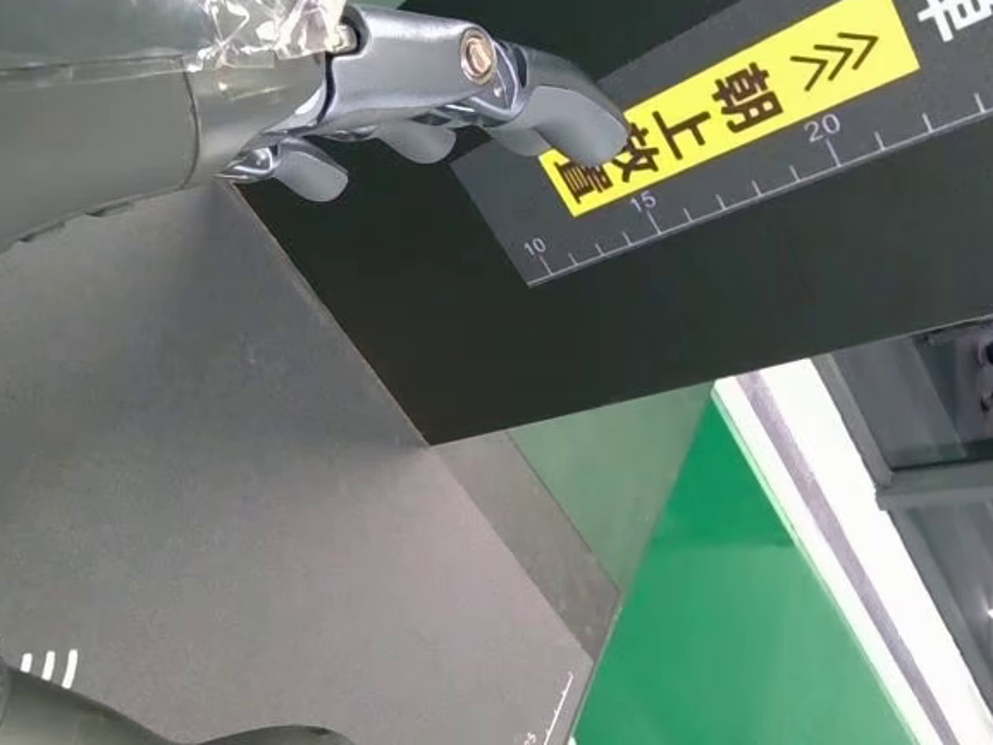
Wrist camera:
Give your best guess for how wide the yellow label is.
approx. 0.7 in
